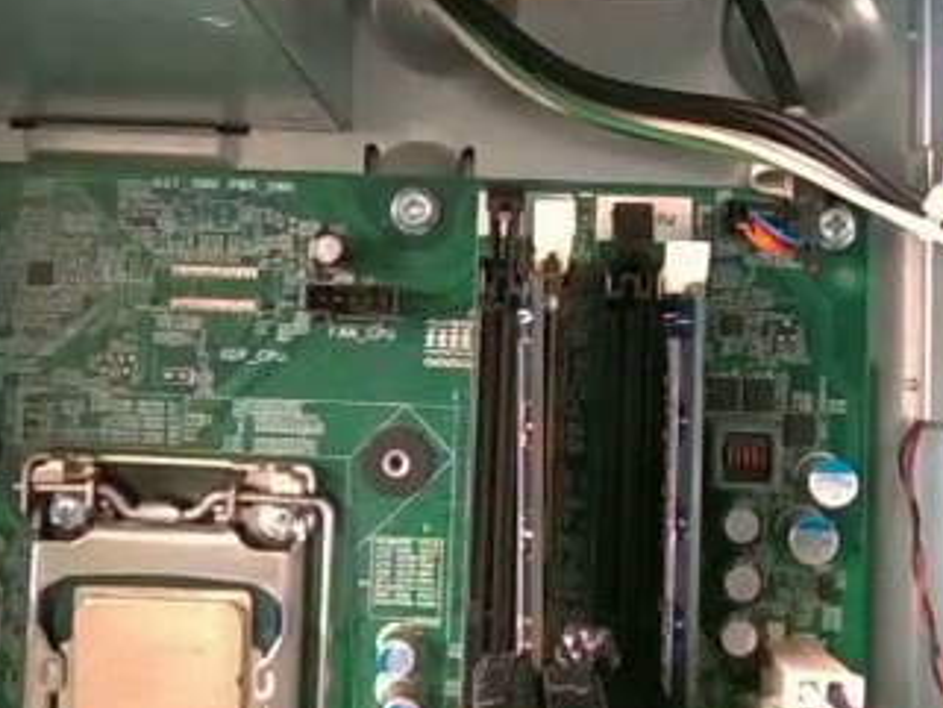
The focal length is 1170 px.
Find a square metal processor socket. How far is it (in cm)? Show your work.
Location: (163, 659)
Endpoints: (66, 682), (248, 691)
Size in the image = √((248 − 66)² + (691 − 682)²) = 182 px
True size ≈ 3.0 cm
Depth = focal length × true size ÷ size in the image = 1170 × 3.0 ÷ 182 = 19.3 cm
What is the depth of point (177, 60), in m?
0.159
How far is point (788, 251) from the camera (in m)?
0.199
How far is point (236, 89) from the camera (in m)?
0.176
